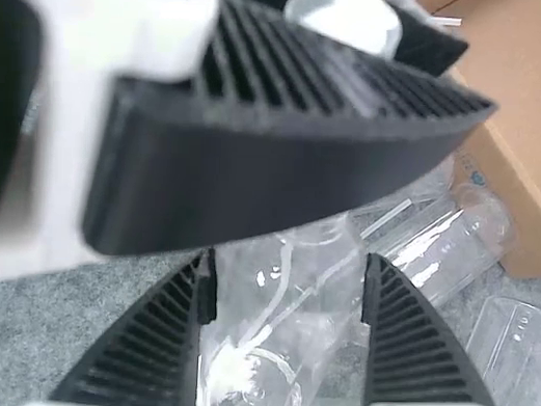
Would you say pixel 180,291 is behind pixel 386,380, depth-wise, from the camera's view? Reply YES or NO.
YES
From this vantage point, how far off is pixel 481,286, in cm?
26.1 cm
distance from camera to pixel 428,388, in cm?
8.5 cm
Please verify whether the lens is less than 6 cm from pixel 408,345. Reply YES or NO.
NO
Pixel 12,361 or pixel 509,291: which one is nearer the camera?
pixel 12,361
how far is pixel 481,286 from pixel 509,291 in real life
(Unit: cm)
1.7 cm
